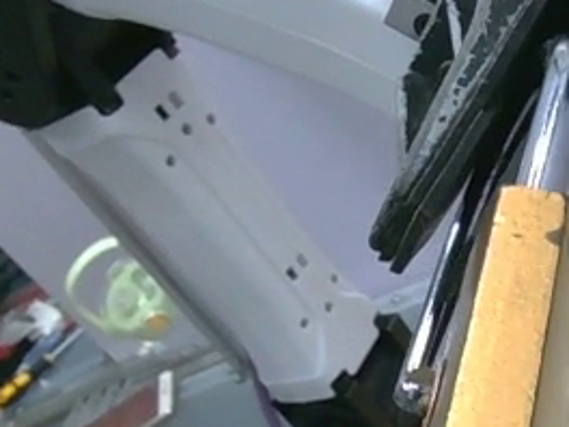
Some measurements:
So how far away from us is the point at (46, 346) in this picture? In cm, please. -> Depth: 153.3 cm.
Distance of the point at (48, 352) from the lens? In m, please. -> Close to 1.516 m.
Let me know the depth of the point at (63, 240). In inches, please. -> The camera is 42.6 in from the point at (63, 240).
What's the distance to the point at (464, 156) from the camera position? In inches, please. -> It's about 6.0 in away.
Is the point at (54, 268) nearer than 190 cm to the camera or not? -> yes
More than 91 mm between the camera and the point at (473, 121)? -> yes
